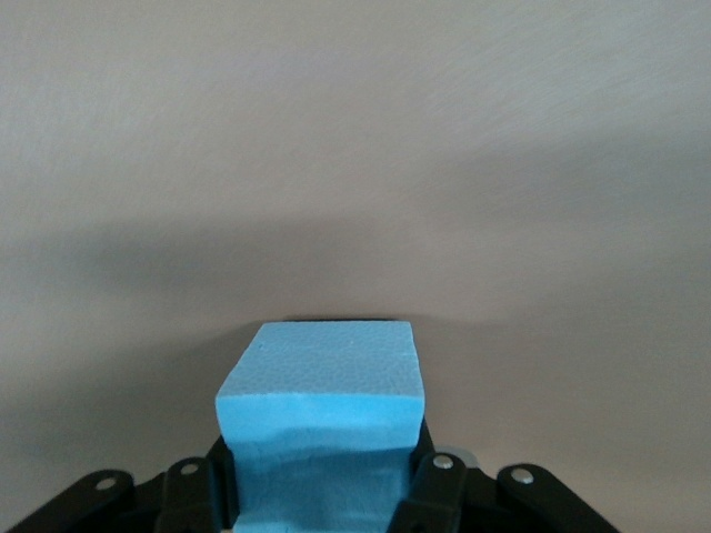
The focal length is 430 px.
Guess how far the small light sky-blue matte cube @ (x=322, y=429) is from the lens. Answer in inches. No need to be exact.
5 inches
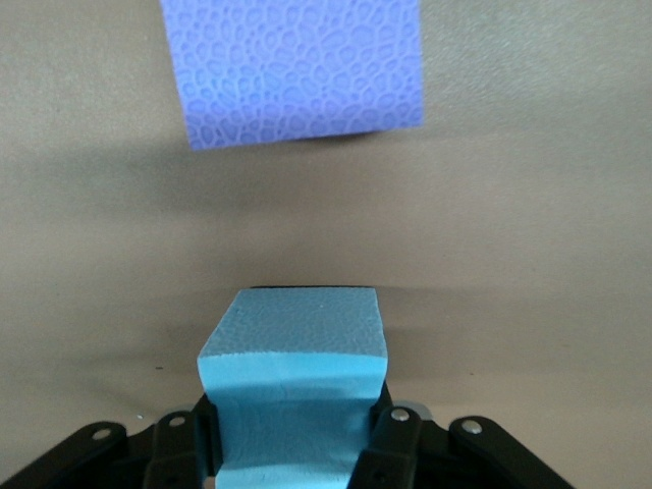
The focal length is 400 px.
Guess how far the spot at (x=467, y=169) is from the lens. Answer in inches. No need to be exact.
6 inches
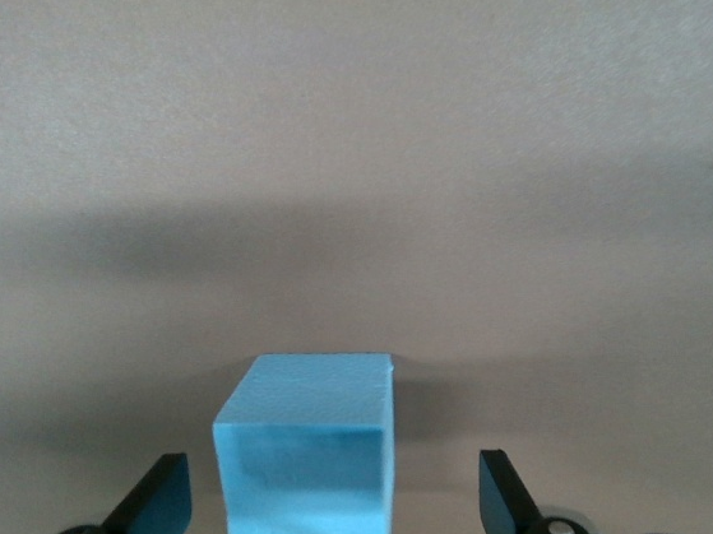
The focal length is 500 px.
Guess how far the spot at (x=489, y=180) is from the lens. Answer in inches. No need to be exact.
8 inches
